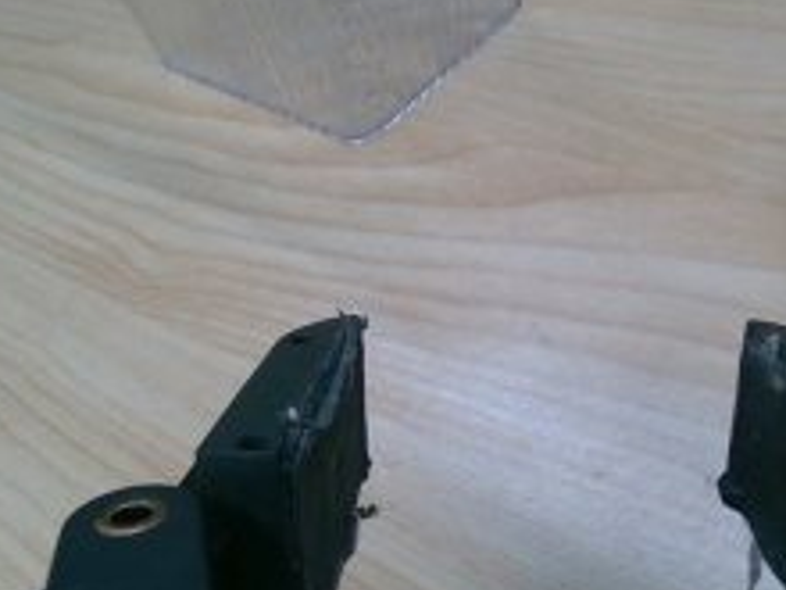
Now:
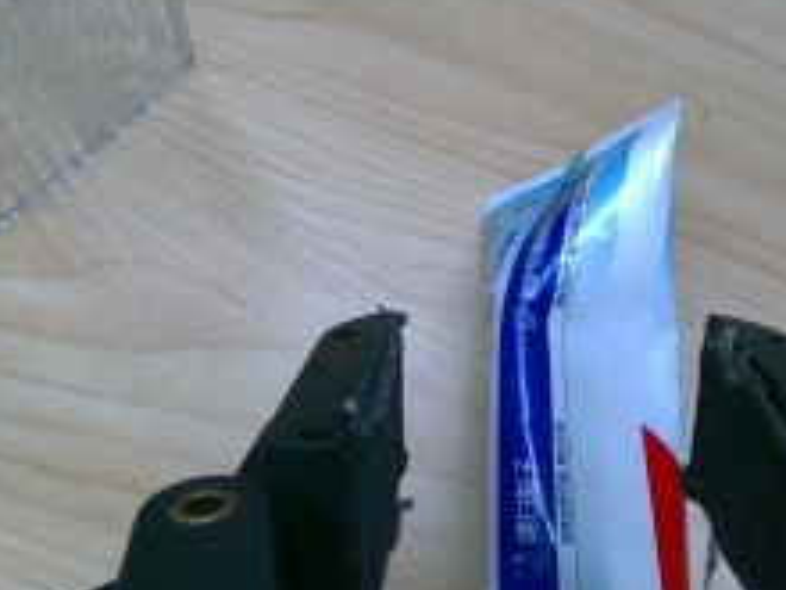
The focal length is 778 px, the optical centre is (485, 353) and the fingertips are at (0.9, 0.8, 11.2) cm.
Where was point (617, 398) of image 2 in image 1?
out of view
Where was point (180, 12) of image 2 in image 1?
out of view
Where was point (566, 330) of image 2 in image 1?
out of view
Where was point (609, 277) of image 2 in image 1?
out of view
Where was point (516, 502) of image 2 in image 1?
out of view
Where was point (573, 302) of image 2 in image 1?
out of view
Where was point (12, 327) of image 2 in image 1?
[399, 200]
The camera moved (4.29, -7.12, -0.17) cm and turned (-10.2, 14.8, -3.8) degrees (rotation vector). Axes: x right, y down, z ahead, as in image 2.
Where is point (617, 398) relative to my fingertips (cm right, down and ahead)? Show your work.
Match in image 1: out of view, so can't triangulate
Depth by eye ≈ 15.7 cm
Right of the camera = (x - centre x) · depth / focal length = (617 - 485) · 15.7 / 778 = 2.7 cm
Down from the camera = (y - centre y) · depth / focal length = (398 - 353) · 15.7 / 778 = 0.9 cm
Offset = (right, down, depth) - fingertips = (2.7, 0.9, 15.7) - (0.9, 0.8, 11.2) = (1.8, 0.1, 4.5) cm
Would closing now pinch that exact spot? no
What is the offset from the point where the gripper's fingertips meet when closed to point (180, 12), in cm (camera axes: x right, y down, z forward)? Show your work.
Match in image 1: out of view, so can't triangulate
Depth by eye ≈ 20.3 cm
Right of the camera = (x - centre x) · depth / focal length = (180 - 485) · 20.3 / 778 = -8.0 cm
Down from the camera = (y - centre y) · depth / focal length = (12 - 353) · 20.3 / 778 = -8.9 cm
Offset = (right, down, depth) - fingertips = (-8.0, -8.9, 20.3) - (0.9, 0.8, 11.2) = (-8.9, -9.7, 9.1) cm
Would closing now pinch that exact spot? no
